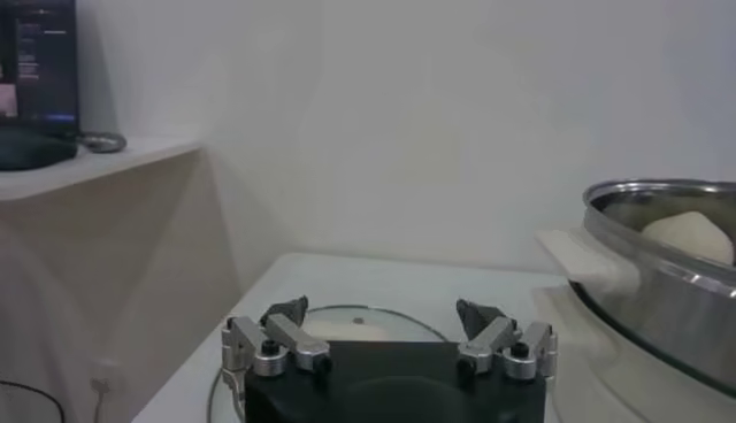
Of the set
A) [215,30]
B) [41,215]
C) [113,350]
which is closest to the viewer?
[215,30]

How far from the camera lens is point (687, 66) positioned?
519 mm

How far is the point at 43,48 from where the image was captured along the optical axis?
0.64m

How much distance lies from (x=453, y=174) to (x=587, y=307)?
0.36 m

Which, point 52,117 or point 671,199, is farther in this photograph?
point 52,117

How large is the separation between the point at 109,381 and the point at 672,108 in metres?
1.28

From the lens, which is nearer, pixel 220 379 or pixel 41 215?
pixel 220 379

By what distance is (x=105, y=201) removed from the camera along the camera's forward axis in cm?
75.5

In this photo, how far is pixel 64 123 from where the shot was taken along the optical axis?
2.150 ft

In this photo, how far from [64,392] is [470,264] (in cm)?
107.7

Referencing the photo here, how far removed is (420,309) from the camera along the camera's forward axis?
53.5 centimetres

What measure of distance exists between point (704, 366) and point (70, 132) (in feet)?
2.74

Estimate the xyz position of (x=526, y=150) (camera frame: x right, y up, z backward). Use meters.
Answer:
(0.247, 0.100, -0.597)

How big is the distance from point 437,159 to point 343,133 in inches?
6.39

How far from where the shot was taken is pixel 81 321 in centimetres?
87.5

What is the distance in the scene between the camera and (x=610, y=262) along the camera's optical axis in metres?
0.26

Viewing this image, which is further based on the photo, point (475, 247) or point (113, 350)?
point (113, 350)

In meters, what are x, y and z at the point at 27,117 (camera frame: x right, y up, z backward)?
(-0.607, 0.168, -0.664)

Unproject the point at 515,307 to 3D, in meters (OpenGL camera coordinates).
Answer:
(0.208, -0.134, -0.536)

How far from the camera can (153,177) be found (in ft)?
2.36

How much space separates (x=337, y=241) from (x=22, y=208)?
0.69m

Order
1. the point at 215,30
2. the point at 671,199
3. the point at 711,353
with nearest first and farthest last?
the point at 711,353 < the point at 671,199 < the point at 215,30

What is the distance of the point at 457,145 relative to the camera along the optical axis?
2.006 feet
